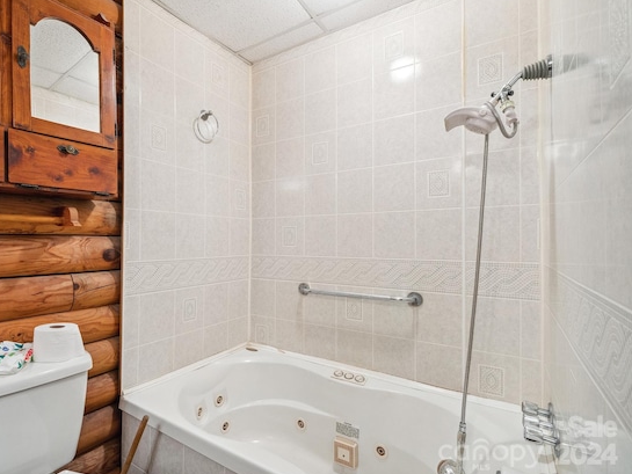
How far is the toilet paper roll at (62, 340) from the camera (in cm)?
108.5
